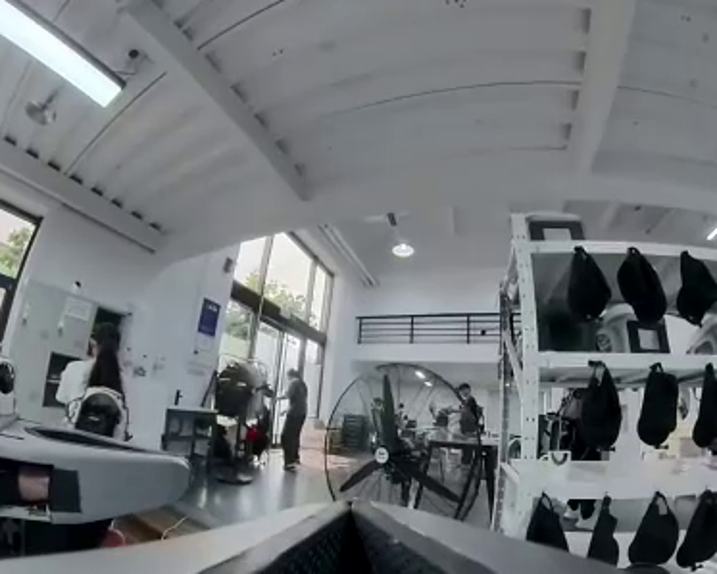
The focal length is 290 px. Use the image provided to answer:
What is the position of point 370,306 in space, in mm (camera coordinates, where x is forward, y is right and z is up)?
(6953, 278, -449)

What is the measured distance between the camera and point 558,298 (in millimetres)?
1158

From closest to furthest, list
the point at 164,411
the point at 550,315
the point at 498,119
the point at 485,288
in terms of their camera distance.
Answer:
the point at 550,315 < the point at 498,119 < the point at 164,411 < the point at 485,288

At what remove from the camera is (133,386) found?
2.111 metres

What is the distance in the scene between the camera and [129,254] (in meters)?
2.627

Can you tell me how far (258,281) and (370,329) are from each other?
3.193 metres

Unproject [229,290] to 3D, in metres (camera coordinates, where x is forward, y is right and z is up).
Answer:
(3.950, -1.819, -0.004)

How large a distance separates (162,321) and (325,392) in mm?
3626

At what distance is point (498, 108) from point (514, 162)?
1.229 ft

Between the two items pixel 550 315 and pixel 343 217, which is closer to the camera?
pixel 550 315

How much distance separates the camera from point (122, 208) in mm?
2511

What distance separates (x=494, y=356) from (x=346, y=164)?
17.098 ft

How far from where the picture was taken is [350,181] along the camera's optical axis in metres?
2.214

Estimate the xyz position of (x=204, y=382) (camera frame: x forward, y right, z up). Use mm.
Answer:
(3248, -1961, -1142)

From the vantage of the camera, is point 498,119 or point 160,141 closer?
point 498,119

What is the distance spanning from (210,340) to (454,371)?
191.78 inches

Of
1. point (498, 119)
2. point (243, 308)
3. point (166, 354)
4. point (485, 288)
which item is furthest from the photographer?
point (485, 288)

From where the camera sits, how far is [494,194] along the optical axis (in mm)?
1780

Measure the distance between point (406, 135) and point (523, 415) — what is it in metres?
1.771

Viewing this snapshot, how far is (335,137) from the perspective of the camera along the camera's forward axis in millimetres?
1936

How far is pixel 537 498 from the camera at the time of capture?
66.2 centimetres

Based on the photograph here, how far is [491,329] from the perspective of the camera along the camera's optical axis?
5976 mm

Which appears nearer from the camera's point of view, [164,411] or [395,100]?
[395,100]
